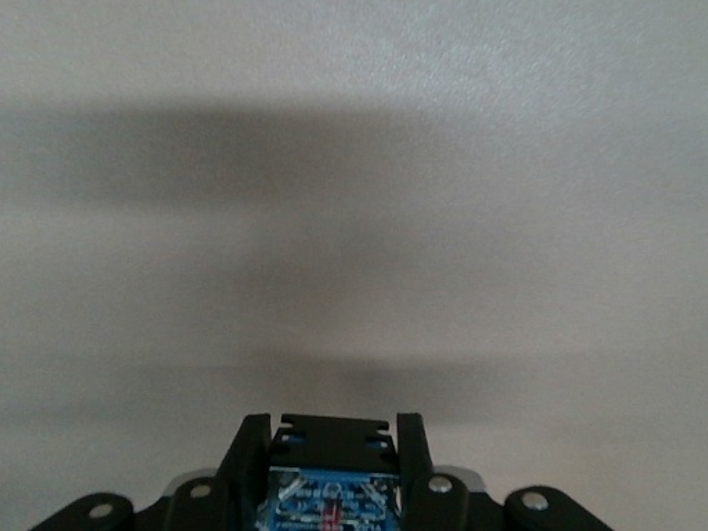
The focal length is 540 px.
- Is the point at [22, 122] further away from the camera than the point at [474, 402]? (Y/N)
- N
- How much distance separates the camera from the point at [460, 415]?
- 19.1 centimeters
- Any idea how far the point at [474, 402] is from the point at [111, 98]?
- 15.5 centimeters
